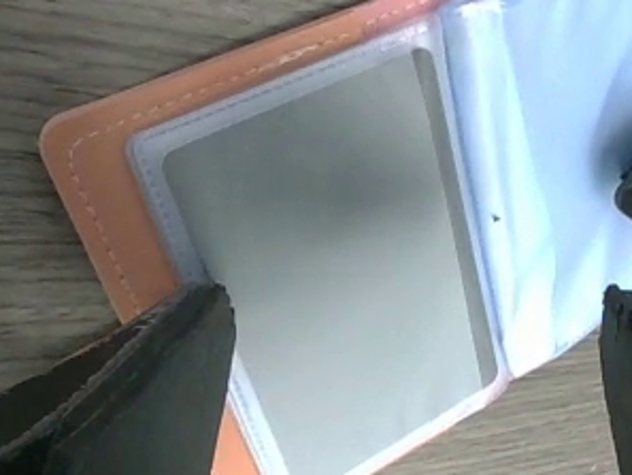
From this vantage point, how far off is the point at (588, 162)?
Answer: About 18.6 cm.
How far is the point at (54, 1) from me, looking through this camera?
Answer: About 13.1 cm.
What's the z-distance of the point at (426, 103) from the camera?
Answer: About 16.4 cm.
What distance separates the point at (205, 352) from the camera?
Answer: About 13.7 cm.
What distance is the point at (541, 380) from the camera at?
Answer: About 21.9 cm.
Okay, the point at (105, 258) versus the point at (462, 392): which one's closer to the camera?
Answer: The point at (105, 258).
